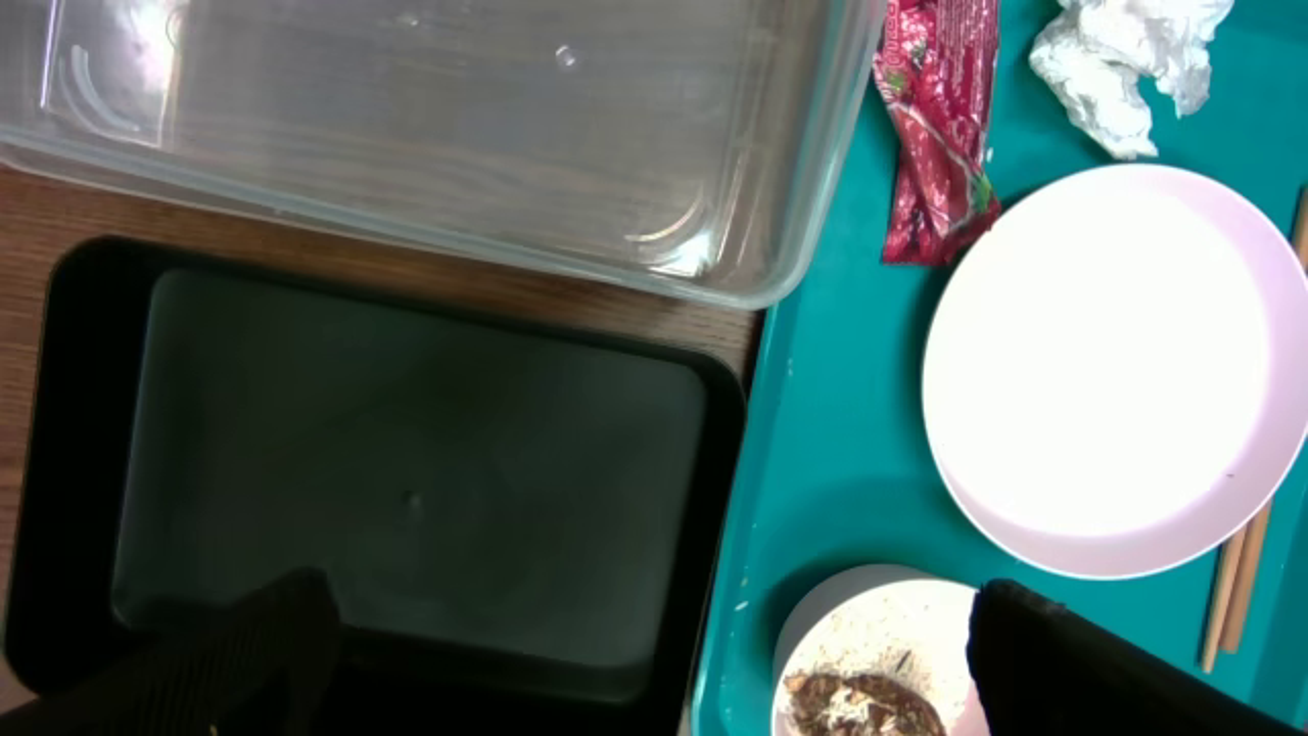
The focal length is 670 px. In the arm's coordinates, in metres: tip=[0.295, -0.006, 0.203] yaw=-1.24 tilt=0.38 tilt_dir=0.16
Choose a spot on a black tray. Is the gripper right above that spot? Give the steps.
Black tray: pixel (456, 456)
Going straight down, the gripper lands at: (621, 407)
Offset right in the image ≈ -0.076 m
Offset up in the image ≈ -0.024 m
Image right, in the arm's axes = (cos(yaw), sin(yaw)) = (cos(-1.24), sin(-1.24)) = (0.325, -0.946)
Image up, in the arm's axes = (-sin(yaw), cos(yaw)) = (0.946, 0.325)
Move = offset right × image right + offset up × image up = -0.076 × (0.325, -0.946) + (-0.024) × (0.946, 0.325) = (-0.047, 0.064) m
Target = tip + move = (0.295, -0.006) + (-0.047, 0.064) = (0.248, 0.058) m
Length of the move = √((-0.047)² + 0.064²) = 0.079 m
Lined up (within 0.02 m)? 0.079 ≥ 0.02, so no
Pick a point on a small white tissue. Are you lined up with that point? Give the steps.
Small white tissue: pixel (1114, 39)
Going straight down, the gripper lands at: (621, 407)
Offset right in the image ≈ 0.200 m
Offset up in the image ≈ 0.158 m
Image right, in the arm's axes = (cos(yaw), sin(yaw)) = (cos(-1.24), sin(-1.24)) = (0.325, -0.946)
Image up, in the arm's axes = (-sin(yaw), cos(yaw)) = (0.946, 0.325)
Move = offset right × image right + offset up × image up = 0.200 × (0.325, -0.946) + 0.158 × (0.946, 0.325) = (0.214, -0.138) m
Target = tip + move = (0.295, -0.006) + (0.214, -0.138) = (0.509, -0.144) m
Length of the move = √(0.214² + (-0.138)²) = 0.255 m
Lined up (within 0.02 m)? 0.255 ≥ 0.02, so no
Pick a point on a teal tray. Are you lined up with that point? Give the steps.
Teal tray: pixel (843, 503)
Going straight down, the gripper lands at: (621, 407)
Offset right in the image ≈ 0.105 m
Offset up in the image ≈ -0.046 m
Image right, in the arm's axes = (cos(yaw), sin(yaw)) = (cos(-1.24), sin(-1.24)) = (0.325, -0.946)
Image up, in the arm's axes = (-sin(yaw), cos(yaw)) = (0.946, 0.325)
Move = offset right × image right + offset up × image up = 0.105 × (0.325, -0.946) + (-0.046) × (0.946, 0.325) = (-0.009, -0.114) m
Target = tip + move = (0.295, -0.006) + (-0.009, -0.114) = (0.286, -0.120) m
Length of the move = √((-0.009)² + (-0.114)²) = 0.114 m
Lined up (within 0.02 m)? 0.114 ≥ 0.02, so no
